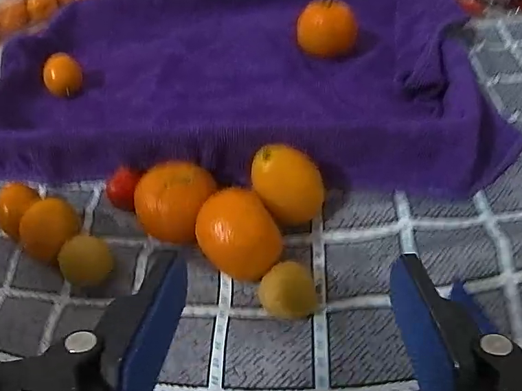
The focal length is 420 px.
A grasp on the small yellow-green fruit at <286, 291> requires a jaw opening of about 2.3 cm.
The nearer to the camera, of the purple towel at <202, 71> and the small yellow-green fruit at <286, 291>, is the small yellow-green fruit.
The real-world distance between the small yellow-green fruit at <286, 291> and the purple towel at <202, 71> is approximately 19.0 cm.
